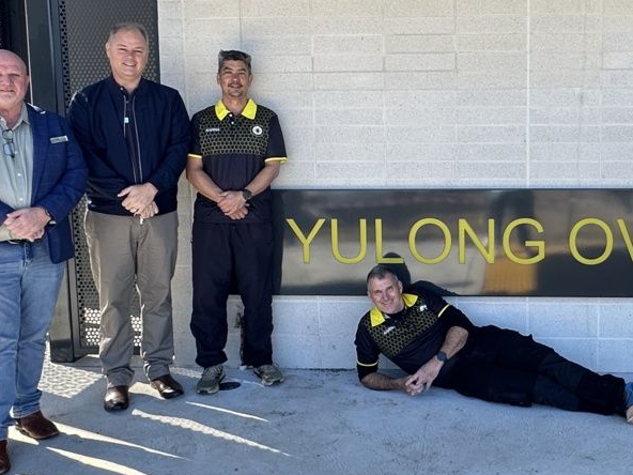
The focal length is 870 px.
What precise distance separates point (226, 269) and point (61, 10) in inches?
64.3

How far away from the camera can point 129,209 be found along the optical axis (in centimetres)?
390

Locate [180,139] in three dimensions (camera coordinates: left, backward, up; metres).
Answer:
(0.58, -4.06, 0.43)

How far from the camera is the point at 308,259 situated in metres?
4.36

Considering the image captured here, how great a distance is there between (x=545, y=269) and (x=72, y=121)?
7.34 ft

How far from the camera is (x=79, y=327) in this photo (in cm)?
489

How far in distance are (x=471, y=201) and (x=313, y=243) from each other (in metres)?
0.80

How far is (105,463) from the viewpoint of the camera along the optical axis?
332 cm

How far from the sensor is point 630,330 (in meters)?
4.13

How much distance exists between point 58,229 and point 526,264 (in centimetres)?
208

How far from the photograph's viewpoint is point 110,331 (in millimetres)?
4069

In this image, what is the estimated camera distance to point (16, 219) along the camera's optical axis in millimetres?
3281

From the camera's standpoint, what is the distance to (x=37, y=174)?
3.40 meters

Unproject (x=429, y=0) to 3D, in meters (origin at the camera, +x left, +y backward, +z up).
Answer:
(-0.54, -4.11, 1.12)

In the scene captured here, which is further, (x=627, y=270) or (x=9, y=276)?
(x=627, y=270)

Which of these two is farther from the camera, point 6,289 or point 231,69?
point 231,69

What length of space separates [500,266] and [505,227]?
0.20 metres

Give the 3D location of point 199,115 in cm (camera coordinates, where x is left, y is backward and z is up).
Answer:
(51, -415, 56)

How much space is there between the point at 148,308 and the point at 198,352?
11.8 inches

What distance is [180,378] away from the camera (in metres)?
4.40
